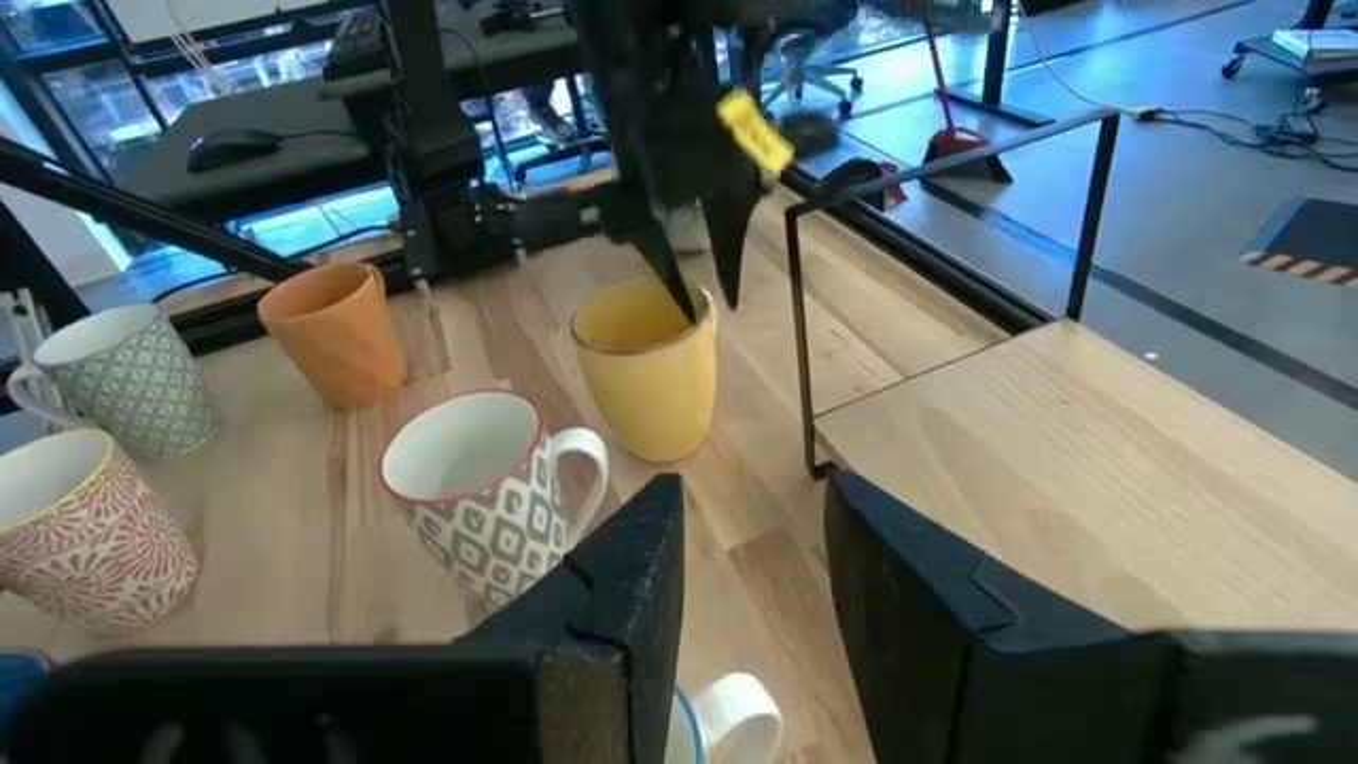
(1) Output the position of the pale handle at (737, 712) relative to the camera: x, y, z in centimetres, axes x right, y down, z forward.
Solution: (1.5, 11.1, 23.2)
